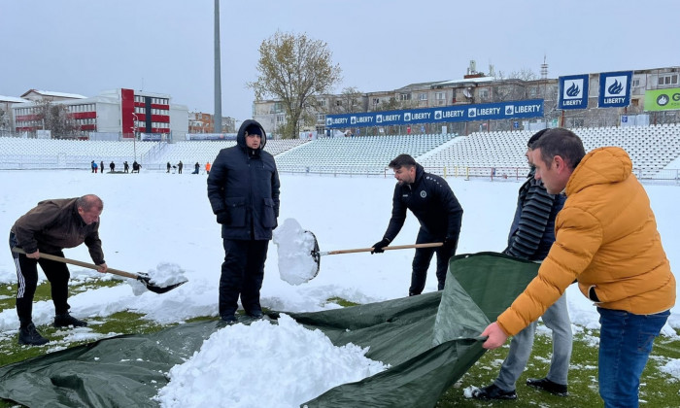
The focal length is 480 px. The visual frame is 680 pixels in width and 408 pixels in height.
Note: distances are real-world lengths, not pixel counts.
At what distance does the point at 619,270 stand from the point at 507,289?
83cm

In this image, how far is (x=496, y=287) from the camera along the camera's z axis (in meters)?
2.61

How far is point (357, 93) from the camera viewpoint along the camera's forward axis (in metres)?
53.1

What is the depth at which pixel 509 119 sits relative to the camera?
2661cm

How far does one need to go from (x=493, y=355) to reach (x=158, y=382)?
91.0 inches

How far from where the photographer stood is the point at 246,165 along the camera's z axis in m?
4.20

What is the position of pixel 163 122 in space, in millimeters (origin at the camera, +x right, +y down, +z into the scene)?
(-25943, -11935, 71250)

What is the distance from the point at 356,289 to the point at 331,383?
2.64 metres

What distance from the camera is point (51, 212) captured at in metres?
3.85

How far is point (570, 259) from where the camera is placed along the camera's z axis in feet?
5.73

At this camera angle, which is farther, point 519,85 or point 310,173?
point 519,85

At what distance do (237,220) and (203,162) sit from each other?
30.8 metres

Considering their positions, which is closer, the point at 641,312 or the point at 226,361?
the point at 641,312

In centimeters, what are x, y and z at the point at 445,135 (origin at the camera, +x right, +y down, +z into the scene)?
(636, -413, 2920)

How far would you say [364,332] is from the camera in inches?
141

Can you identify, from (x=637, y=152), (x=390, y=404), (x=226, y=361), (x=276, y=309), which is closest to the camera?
(x=390, y=404)

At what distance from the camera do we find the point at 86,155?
34.4 meters

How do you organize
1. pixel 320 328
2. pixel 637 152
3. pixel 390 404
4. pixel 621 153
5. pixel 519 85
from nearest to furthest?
1. pixel 621 153
2. pixel 390 404
3. pixel 320 328
4. pixel 637 152
5. pixel 519 85

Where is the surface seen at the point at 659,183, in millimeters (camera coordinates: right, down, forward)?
(10657, -698, 16172)

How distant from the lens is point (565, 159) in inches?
74.7

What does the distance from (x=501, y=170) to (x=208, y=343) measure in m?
19.2

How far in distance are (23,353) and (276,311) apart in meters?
2.01

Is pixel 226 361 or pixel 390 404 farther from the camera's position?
pixel 226 361
